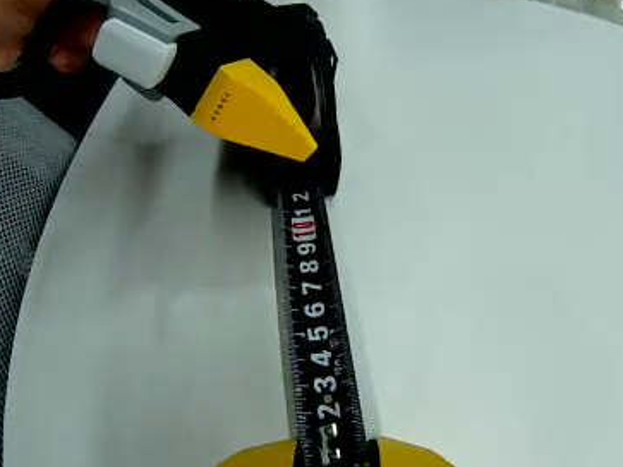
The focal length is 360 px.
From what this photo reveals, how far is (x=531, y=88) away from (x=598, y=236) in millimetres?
142

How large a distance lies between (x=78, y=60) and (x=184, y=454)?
200 millimetres

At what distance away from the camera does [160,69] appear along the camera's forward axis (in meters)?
0.119

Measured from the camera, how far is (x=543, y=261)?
14.9 centimetres

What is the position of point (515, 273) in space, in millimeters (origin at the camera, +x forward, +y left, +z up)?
(148, -94, -18)

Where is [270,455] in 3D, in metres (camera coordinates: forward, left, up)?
(0.084, 0.012, -0.059)

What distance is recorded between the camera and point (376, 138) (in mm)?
208

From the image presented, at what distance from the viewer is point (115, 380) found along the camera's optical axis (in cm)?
14.5

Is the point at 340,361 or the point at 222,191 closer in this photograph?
the point at 340,361

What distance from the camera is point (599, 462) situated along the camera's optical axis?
93 millimetres

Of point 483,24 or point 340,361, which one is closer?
point 340,361

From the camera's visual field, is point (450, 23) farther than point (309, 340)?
Yes

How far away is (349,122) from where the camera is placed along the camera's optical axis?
21.9 centimetres

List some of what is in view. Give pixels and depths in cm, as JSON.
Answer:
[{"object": "blade", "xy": [314, 321], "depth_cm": 12.4}]

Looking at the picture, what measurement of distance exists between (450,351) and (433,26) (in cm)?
32.3

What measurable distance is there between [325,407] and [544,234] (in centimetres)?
13.7

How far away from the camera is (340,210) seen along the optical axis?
180 mm

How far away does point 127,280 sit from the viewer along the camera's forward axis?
6.93 inches
